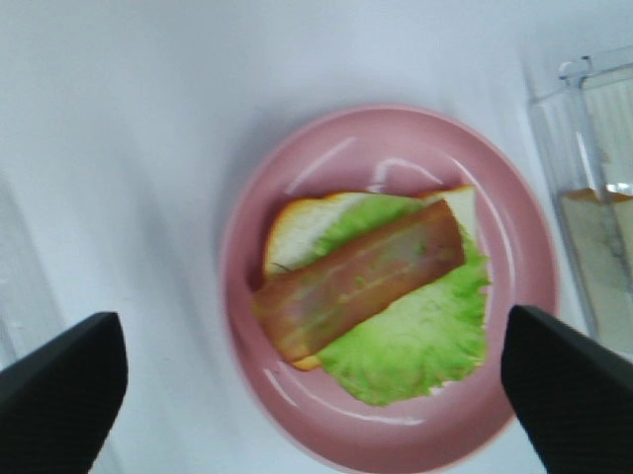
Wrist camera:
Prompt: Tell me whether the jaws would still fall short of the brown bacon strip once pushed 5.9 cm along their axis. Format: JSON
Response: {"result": true}

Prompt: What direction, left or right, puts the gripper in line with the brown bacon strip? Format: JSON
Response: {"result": "right"}

